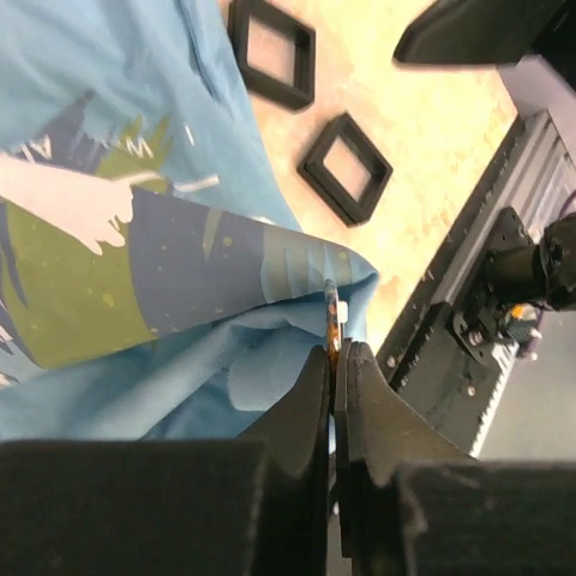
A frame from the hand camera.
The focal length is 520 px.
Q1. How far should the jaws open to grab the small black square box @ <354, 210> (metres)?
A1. It's about 0.075 metres across.

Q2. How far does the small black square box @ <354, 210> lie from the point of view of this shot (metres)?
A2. About 0.432 metres.

